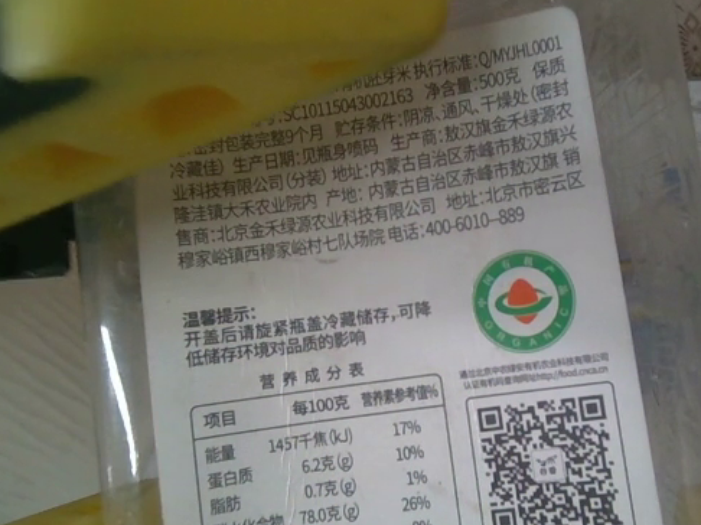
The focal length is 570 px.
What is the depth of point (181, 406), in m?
0.067
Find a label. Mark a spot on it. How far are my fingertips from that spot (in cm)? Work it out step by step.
Where the fingertips would meet: pixel (435, 509), depth ≈ 9.3 cm
Label: pixel (397, 397), depth ≈ 6.6 cm
Forward = object depth - fingertip depth = 6.6 - 9.3 = -2.7 cm
Right of the fingertips ≈ -0.5 cm
Down from the fingertips ≈ -2.4 cm
Straight-line distance = sqrt(forward^2 + right^2 + down^2) = sqrt((-2.7)^2 + (-0.5)^2 + (-2.4)^2) = 3.6 cm
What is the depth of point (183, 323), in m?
0.068
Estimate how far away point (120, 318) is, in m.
0.070
